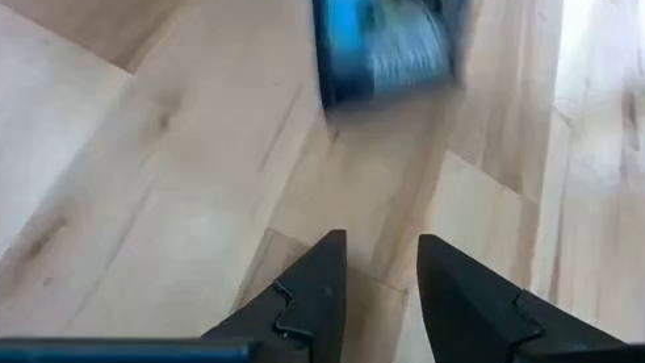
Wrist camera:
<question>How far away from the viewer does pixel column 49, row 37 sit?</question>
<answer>9 cm</answer>
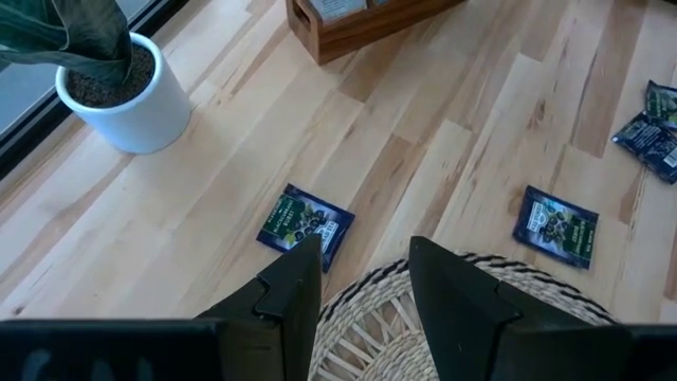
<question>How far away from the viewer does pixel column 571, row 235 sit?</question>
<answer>34 cm</answer>
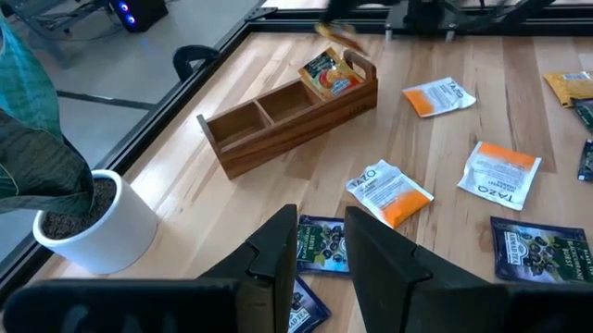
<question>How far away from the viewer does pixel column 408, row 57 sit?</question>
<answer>52 cm</answer>
